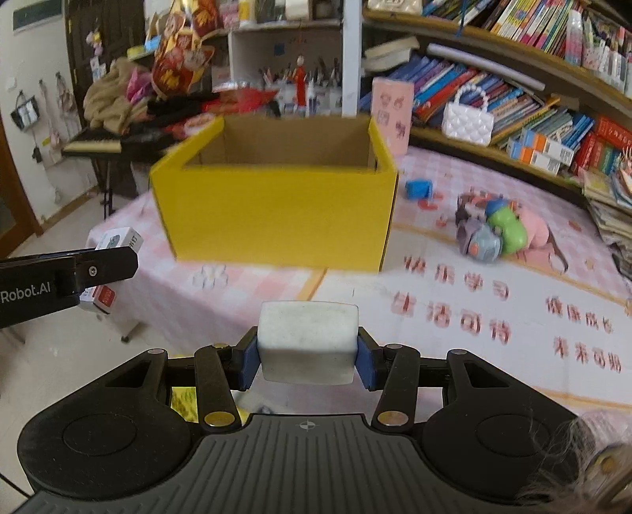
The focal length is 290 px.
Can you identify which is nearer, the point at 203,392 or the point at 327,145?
the point at 203,392

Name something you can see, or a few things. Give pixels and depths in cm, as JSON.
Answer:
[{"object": "white block eraser", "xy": [308, 342], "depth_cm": 12.3}, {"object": "pink checked cloth", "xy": [454, 300], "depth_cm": 28.0}, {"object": "staple box", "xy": [115, 240], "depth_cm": 14.5}]

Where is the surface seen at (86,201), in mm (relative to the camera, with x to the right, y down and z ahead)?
(-1914, -539, 2025)

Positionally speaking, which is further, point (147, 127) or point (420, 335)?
point (147, 127)

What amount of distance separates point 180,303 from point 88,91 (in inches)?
46.12

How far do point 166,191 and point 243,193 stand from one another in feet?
0.272

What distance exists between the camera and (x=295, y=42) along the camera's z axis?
0.838m

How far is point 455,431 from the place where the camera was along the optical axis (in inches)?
1.93

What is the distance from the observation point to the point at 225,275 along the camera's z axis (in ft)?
1.018

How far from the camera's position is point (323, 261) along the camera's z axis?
306 mm

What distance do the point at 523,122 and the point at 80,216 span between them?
2686mm

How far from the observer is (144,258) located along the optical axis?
332 millimetres

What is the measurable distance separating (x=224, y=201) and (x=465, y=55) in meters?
0.647

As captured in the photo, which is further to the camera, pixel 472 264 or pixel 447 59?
pixel 447 59

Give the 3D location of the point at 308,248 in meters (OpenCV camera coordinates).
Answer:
(0.003, -0.015, 0.296)

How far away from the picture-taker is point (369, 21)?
21.08 inches

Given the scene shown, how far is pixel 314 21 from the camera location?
0.581 m

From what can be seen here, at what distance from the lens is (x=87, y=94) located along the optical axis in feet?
2.660
